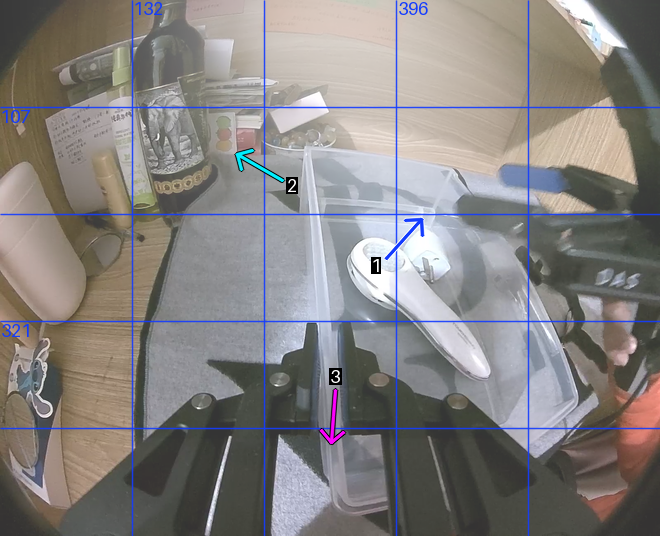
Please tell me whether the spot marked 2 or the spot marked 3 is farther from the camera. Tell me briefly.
The spot marked 2 is farther.
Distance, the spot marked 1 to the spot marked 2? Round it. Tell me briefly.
~9 inches
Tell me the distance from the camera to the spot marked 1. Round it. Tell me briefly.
It's 11 inches away.
